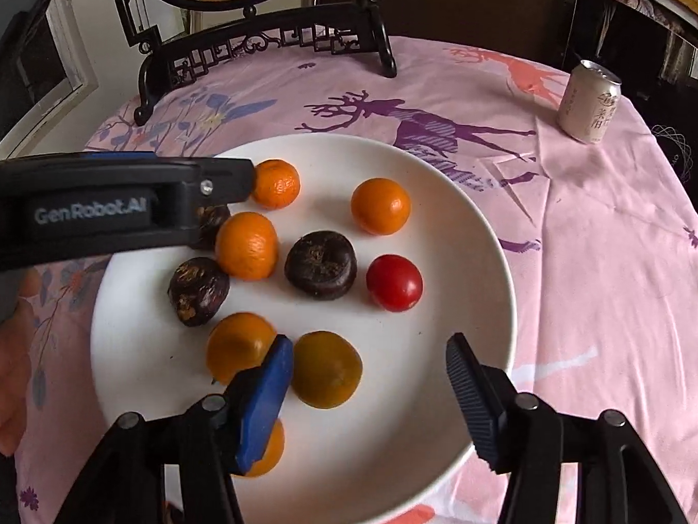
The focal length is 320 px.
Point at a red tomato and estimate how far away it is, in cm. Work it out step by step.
Pixel: (395, 280)
Endpoints: (366, 283), (422, 283)
Apparent span = 422 - 366 = 56 px
Physical span ~ 3.0 cm
Depth = focal length * physical span / apparent span = 320 * 3.0 / 56 = 17.1 cm
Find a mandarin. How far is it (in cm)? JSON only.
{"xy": [246, 238], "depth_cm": 16.4}
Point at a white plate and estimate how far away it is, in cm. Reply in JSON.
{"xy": [360, 461], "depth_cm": 13.0}
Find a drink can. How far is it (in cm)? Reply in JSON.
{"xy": [592, 92], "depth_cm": 24.0}
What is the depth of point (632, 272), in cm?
18.9
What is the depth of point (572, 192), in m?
0.230
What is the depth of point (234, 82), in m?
0.370
